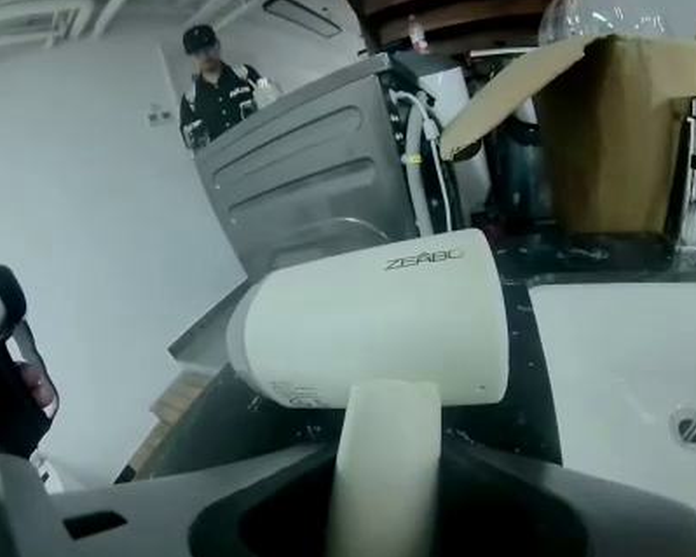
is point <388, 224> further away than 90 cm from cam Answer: nope
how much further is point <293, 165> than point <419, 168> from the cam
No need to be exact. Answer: approx. 9 cm
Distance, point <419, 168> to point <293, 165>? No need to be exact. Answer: approx. 25 cm
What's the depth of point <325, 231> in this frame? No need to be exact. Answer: approx. 58 cm
